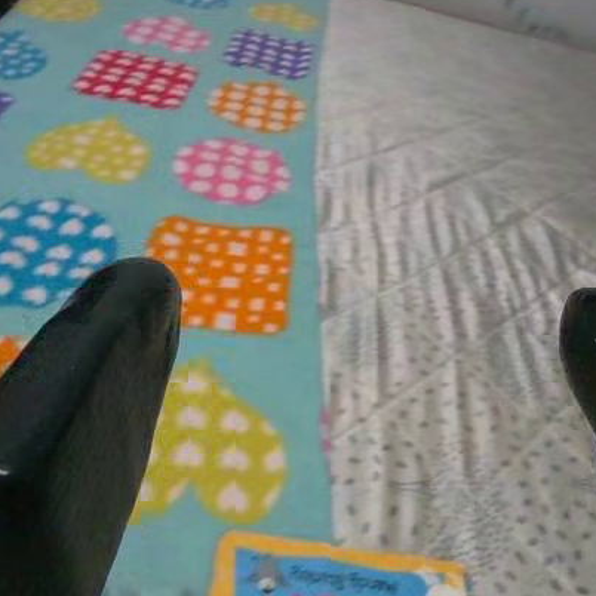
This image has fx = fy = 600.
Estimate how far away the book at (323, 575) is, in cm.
38.6
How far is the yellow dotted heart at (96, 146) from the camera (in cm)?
63.3
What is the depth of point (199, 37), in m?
0.91
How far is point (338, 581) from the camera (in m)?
0.37
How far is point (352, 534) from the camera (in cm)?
40.2
